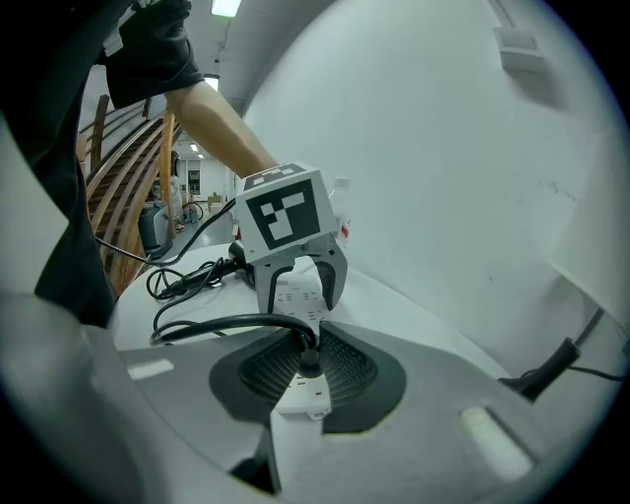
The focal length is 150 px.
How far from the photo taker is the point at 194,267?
1.049 feet

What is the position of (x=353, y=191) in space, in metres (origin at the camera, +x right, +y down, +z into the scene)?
(0.113, -0.165, 0.400)

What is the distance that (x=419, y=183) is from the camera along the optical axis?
0.832 ft

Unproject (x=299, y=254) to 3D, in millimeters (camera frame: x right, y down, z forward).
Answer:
(-16, 5, 169)

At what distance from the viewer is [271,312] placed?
0.651 ft

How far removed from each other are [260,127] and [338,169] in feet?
3.902

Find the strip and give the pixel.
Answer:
(295, 289)

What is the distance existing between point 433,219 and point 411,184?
0.086 meters

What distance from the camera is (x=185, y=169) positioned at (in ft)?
12.443

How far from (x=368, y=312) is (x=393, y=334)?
0.059m

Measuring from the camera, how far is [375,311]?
26.2 centimetres

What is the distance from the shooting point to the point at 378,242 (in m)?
0.358

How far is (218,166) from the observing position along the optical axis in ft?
13.281

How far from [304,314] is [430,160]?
36.4 centimetres

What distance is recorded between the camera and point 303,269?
1.198 feet

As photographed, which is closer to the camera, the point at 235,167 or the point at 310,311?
the point at 235,167

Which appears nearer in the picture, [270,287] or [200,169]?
[270,287]

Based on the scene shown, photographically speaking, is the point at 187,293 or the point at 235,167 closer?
the point at 235,167
